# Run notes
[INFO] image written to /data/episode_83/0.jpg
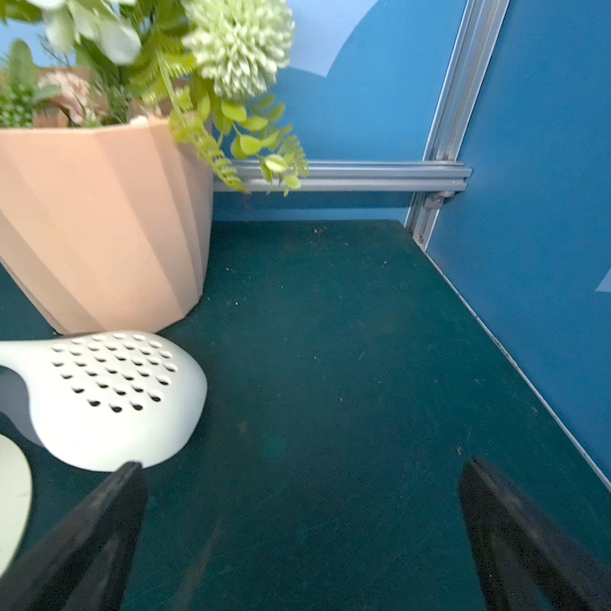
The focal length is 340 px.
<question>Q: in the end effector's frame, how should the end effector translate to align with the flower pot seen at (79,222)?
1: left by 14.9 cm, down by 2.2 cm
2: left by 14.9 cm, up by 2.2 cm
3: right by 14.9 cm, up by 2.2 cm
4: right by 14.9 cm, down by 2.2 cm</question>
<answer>2</answer>
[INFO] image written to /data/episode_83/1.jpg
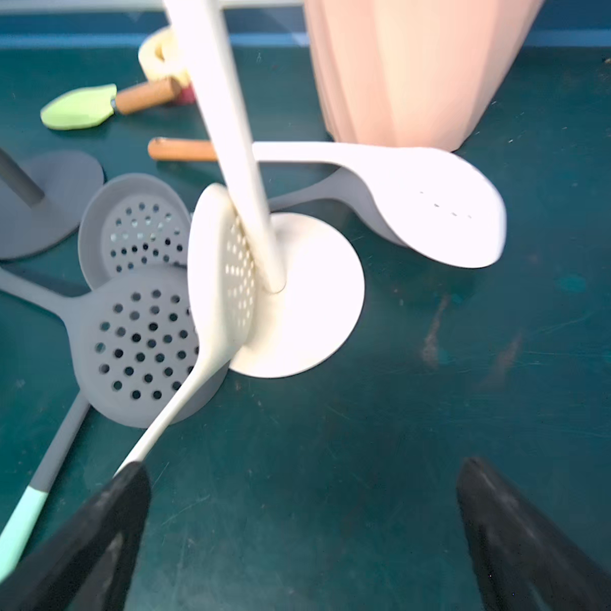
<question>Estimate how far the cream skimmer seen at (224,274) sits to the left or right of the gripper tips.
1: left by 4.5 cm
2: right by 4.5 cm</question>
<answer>1</answer>
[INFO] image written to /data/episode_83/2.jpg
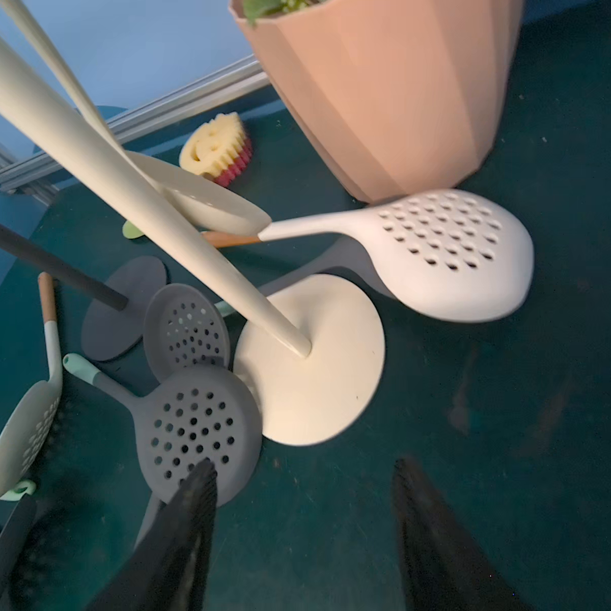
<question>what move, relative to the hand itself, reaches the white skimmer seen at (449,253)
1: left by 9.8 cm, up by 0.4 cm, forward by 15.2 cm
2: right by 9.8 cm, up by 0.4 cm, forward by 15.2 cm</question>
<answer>2</answer>
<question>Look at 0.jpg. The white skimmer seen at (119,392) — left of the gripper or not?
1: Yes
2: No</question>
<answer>1</answer>
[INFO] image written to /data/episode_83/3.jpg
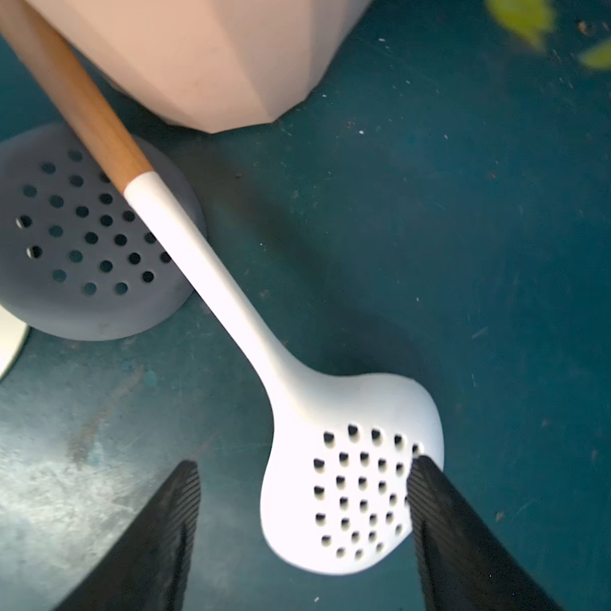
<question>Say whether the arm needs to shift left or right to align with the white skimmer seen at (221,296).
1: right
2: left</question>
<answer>2</answer>
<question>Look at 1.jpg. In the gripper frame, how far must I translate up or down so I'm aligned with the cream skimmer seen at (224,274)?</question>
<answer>up by 0.6 cm</answer>
